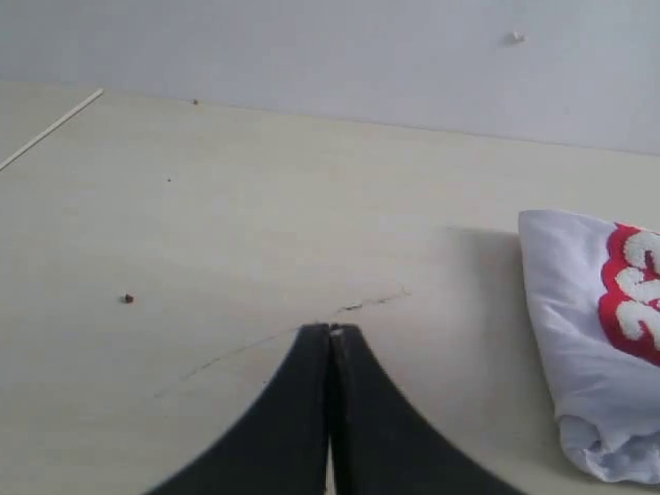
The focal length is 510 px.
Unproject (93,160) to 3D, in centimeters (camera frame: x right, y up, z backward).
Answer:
(-24.4, 9.0, -53.1)

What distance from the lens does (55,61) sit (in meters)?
0.655

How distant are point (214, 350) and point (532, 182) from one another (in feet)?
1.330

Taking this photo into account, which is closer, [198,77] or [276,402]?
[276,402]

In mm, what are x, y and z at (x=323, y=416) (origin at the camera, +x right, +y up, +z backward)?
(-1, -28, -88)

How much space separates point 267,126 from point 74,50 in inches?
10.36

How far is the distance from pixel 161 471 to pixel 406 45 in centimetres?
51.4

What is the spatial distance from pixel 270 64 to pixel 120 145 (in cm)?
20.6

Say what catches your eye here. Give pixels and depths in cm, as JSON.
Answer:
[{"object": "white T-shirt", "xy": [580, 312], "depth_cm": 36.9}]

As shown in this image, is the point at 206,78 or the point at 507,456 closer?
the point at 507,456

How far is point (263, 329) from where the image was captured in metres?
0.364

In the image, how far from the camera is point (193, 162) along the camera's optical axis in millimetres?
544

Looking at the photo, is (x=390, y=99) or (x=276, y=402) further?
(x=390, y=99)

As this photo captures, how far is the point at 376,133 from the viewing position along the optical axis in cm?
64.7

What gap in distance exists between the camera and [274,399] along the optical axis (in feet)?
0.276

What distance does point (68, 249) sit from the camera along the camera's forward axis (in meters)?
0.415

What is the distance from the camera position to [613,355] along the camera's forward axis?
1.108ft

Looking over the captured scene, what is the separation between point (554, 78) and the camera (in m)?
0.614
